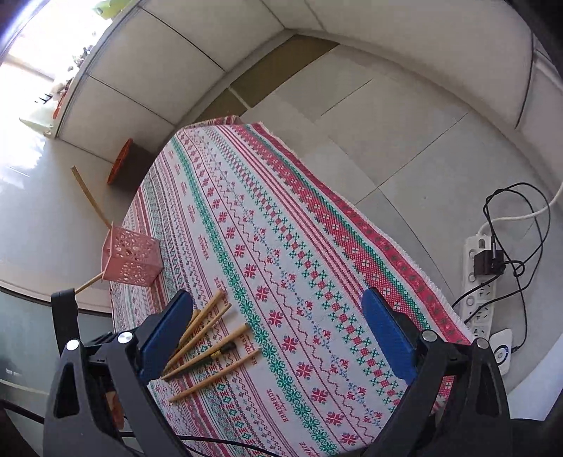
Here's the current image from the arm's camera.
What's farther from the viewpoint: the chopsticks @ [200, 333] or the dark orange-rimmed container @ [121, 165]?
The dark orange-rimmed container
What's the distance to the spot at pixel [244, 142] from the camera position? Answer in cm.
About 29.5 centimeters
Between the spot at pixel [439, 276] and the spot at pixel [256, 336], which is nearer the lens?
The spot at pixel [256, 336]
Between the spot at pixel [191, 348] and the spot at pixel [164, 179], which is nearer the lens?
The spot at pixel [191, 348]
what depth is the basket @ [130, 260] at
Answer in cm.
About 28.2 centimeters
How far does the spot at pixel [429, 171] lie from the point of view of this shot? Answer in cm.
About 37.0 centimeters
What is the Euclidean distance between the spot at pixel [334, 120] and the basket @ [130, 260]? Answer in cm.
About 59.1 centimeters
